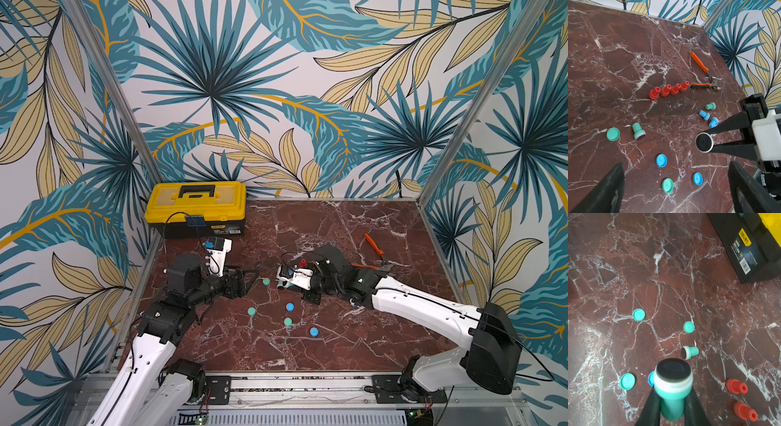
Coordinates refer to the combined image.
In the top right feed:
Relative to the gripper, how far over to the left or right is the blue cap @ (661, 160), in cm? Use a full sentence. Relative to the jaws, the side-to-side position of the blue cap @ (661, 160) is 3.7 cm left.
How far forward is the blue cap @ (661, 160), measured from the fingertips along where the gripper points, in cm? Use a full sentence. The approach depth from the fingertips to the blue cap @ (661, 160) is about 16.6 cm.
